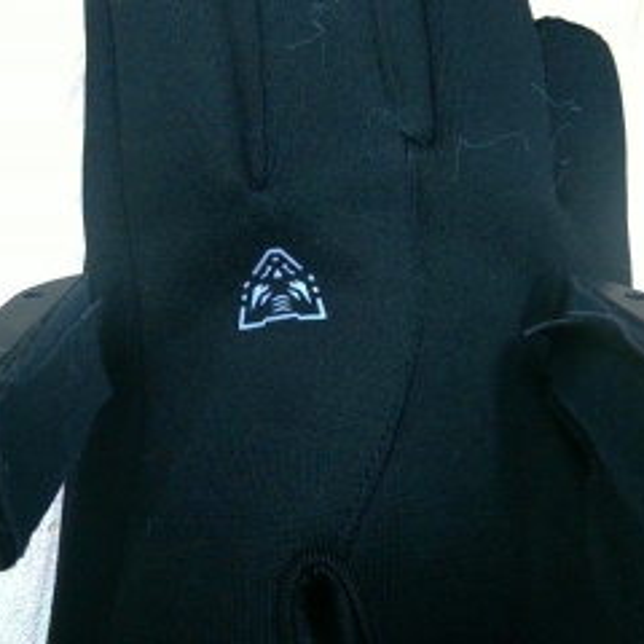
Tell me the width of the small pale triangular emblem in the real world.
~1.3 cm
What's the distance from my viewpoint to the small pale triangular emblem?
~10.5 cm
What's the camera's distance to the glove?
~10.2 cm
